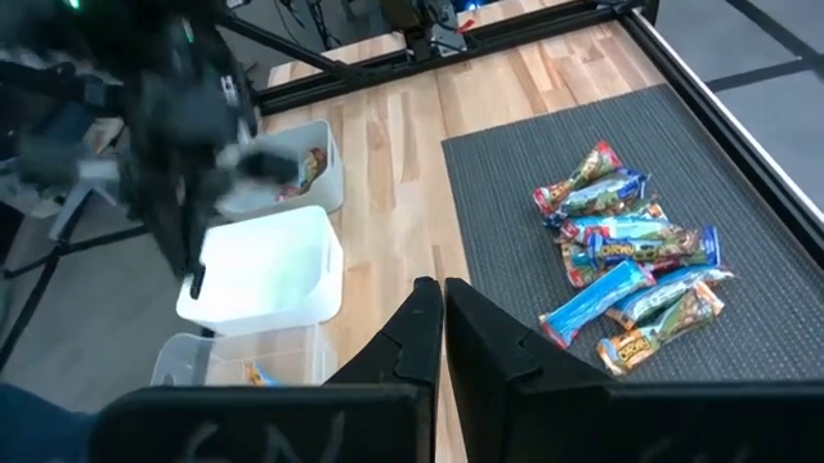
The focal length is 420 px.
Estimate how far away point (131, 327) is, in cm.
171.6
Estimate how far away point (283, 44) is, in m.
0.76
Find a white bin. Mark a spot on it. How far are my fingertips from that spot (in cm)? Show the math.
Where the fingertips would meet: at (448, 301), depth: about 10.9 cm
White bin: at (273, 255), depth: about 61.4 cm
Forward = object depth - fingertip depth = 61.4 - 10.9 = 50.5 cm
Right of the fingertips: about -20.6 cm
Down from the fingertips: about 1.8 cm
Total distance = sqrt(forward^2 + right^2 + down^2) = sqrt(50.5^2 + (-20.6)^2 + 1.8^2) = 54.6 cm
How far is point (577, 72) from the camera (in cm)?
71.3
